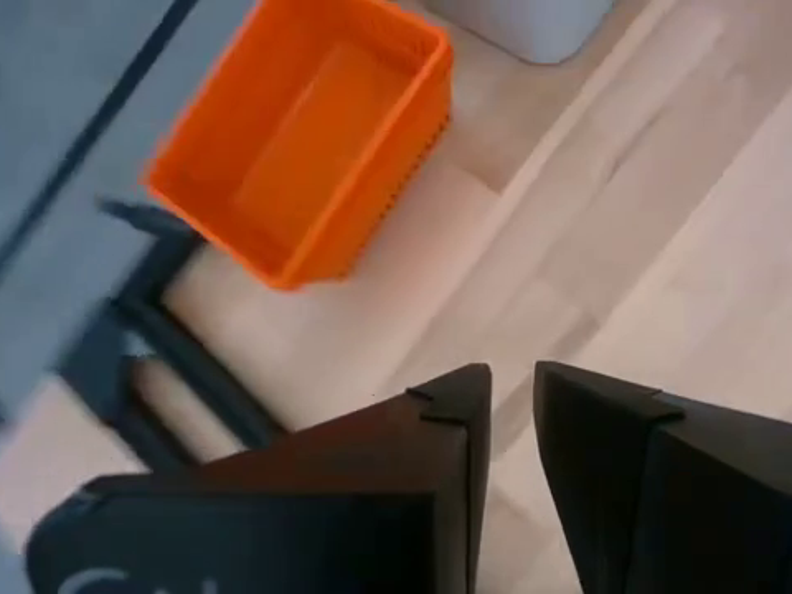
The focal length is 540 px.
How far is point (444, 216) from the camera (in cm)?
32.9
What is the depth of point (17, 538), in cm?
33.7
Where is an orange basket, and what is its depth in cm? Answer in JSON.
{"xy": [312, 122], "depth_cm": 35.6}
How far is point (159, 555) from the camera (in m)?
0.038
